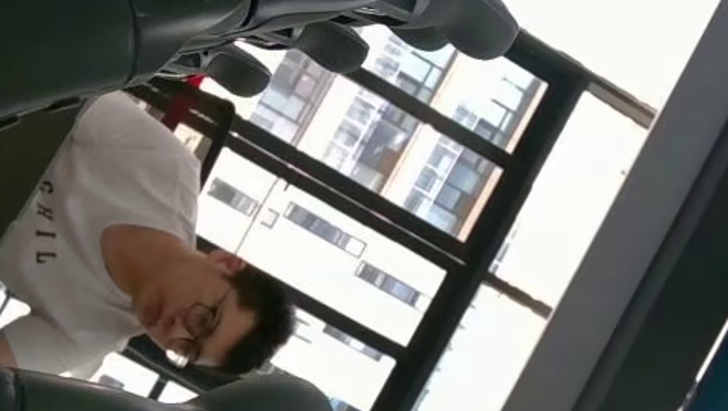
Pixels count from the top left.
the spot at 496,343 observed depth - 7.7 feet
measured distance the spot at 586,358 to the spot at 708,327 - 1.3 feet
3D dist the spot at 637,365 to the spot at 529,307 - 1.3 feet
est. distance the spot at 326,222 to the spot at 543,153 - 2.6 feet
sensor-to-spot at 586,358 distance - 7.2 feet
